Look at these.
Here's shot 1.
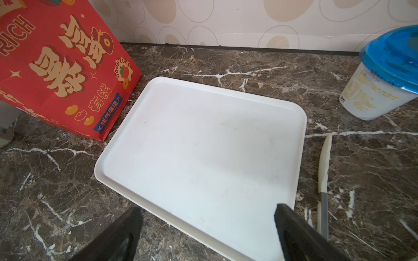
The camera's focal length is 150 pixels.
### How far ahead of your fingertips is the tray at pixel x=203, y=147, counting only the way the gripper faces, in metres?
0.186 m

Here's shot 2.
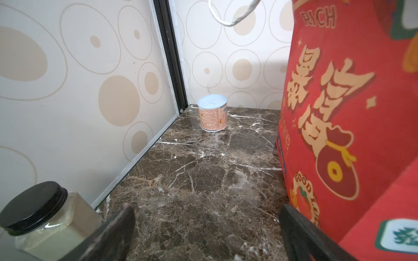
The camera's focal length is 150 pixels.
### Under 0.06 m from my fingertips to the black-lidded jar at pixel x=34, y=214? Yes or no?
no

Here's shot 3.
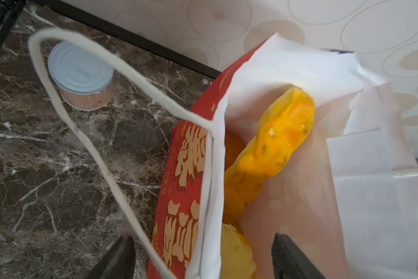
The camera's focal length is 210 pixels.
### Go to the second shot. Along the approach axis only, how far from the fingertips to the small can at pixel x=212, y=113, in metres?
0.262 m

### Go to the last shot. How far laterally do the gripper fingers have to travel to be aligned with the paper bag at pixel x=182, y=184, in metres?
0.019 m to the left

